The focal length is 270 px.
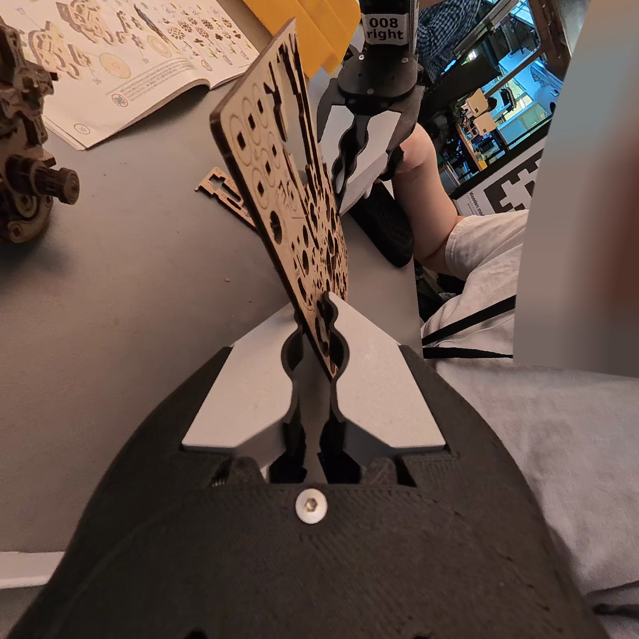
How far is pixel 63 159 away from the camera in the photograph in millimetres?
133

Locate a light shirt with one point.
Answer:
[518,449]

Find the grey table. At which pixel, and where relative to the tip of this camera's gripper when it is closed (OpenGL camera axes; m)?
[138,311], offset (-0.088, -0.010, 0.021)

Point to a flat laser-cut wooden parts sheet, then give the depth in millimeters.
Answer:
[276, 166], 83 millimeters

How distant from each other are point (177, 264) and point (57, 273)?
5.1 centimetres

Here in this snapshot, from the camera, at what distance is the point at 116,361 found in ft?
0.39

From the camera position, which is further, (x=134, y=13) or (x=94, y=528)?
(x=134, y=13)

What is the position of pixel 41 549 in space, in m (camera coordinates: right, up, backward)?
(-0.090, -0.074, -0.086)

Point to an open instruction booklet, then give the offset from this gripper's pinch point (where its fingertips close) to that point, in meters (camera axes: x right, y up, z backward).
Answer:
(121, 62), offset (-0.122, 0.145, -0.013)

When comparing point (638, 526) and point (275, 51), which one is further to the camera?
point (638, 526)

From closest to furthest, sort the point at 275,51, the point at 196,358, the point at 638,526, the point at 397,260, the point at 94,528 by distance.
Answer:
the point at 94,528, the point at 275,51, the point at 196,358, the point at 638,526, the point at 397,260

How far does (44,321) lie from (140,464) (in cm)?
8.9

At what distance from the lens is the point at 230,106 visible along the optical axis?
0.197 feet

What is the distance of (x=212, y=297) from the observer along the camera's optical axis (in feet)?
0.53

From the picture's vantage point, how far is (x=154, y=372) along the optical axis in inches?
4.99

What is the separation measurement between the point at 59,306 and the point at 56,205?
0.05 metres

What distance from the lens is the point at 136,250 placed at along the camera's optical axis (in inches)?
5.59

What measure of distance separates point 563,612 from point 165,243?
0.627 ft

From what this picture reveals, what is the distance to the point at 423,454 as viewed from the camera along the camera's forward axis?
63 millimetres

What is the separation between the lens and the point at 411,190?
1.243 ft

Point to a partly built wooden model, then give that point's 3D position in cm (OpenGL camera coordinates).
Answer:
[24,166], at (-10.3, 5.4, -9.4)

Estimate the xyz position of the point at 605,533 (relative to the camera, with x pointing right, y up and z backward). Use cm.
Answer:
(20.0, -15.0, -18.8)
